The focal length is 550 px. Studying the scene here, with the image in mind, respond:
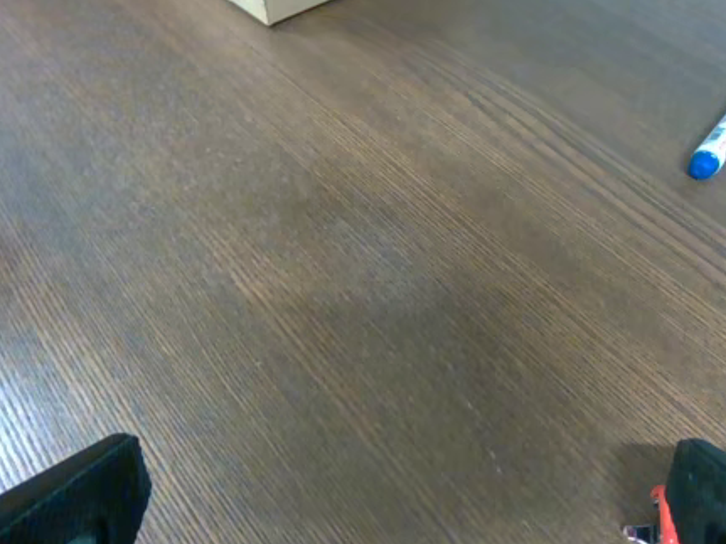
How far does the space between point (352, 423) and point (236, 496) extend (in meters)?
0.048

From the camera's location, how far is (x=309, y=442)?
0.208 meters

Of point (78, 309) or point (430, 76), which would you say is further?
point (430, 76)

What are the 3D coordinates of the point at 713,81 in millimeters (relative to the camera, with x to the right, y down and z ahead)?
(230, -125, 335)

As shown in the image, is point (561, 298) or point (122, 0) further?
point (122, 0)

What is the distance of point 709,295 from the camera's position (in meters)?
0.240

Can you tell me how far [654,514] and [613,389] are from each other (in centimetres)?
4.8

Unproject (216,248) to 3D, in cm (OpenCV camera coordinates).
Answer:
(-6.8, -1.1, 26.3)

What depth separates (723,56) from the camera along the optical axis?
1.155ft

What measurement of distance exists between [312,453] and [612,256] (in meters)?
0.165

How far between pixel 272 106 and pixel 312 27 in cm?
8.7

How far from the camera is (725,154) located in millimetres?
277

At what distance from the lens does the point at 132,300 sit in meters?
0.247

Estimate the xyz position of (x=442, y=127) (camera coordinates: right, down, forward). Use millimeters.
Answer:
(46, -84, 311)

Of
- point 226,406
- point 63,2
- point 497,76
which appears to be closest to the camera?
point 226,406

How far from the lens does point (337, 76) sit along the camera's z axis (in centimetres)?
34.0

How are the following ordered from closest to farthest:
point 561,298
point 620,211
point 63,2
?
point 561,298, point 620,211, point 63,2

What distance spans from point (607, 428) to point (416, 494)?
0.079 m

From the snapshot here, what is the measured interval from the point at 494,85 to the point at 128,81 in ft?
0.732

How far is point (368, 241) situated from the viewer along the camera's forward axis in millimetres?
264

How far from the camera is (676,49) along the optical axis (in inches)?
14.08

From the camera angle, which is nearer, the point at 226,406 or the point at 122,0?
the point at 226,406

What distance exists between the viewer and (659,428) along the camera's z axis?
8.09 inches
